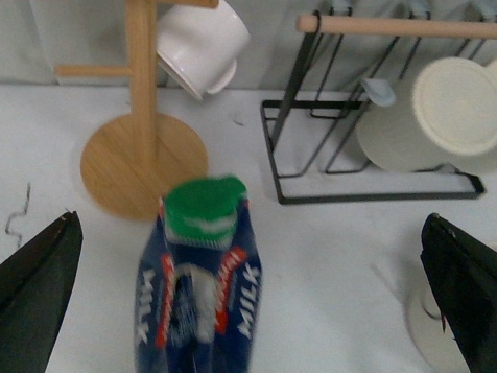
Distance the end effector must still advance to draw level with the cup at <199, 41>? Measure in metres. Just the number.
0.229
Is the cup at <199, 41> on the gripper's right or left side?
left
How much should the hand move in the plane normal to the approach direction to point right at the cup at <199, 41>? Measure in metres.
left: 0.013, down: 0.031
